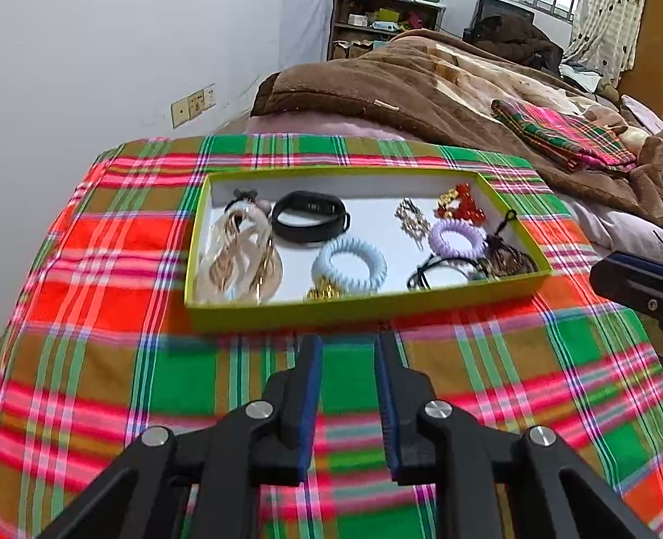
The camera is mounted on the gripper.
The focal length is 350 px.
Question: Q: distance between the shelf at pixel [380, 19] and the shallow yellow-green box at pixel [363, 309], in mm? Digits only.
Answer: 2394

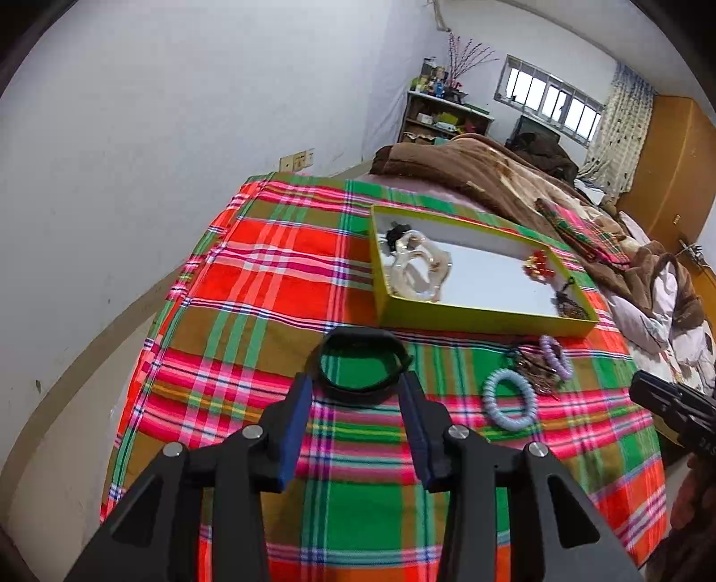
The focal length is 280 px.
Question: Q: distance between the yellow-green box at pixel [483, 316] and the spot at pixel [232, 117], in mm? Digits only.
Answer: 947

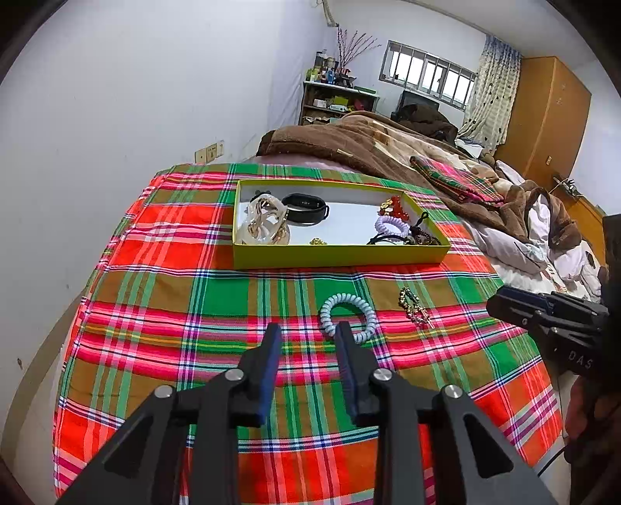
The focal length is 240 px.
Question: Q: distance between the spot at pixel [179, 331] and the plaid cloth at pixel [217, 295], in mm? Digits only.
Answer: 52

